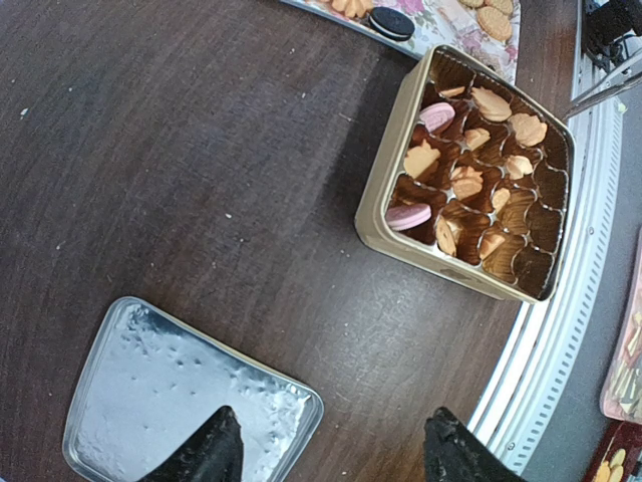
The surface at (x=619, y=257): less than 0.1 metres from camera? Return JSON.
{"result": false}
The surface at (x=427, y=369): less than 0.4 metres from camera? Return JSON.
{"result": true}
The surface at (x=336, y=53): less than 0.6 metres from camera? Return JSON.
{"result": true}
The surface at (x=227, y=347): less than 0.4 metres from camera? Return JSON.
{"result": true}
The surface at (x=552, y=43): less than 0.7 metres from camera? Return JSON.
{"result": true}
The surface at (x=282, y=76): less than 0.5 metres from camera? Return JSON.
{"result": true}
